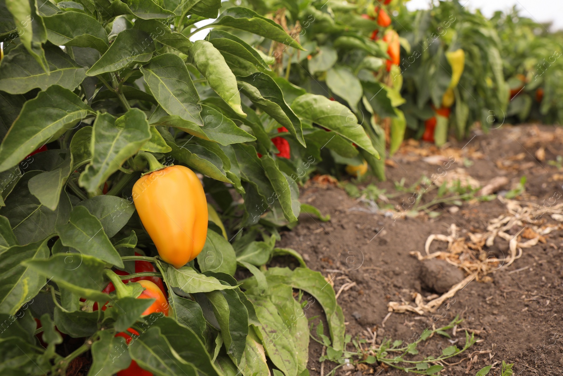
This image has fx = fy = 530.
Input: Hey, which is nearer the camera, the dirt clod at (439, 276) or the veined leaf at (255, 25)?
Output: the veined leaf
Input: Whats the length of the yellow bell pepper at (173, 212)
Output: 3.7 inches
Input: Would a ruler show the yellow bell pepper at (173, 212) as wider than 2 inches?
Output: yes
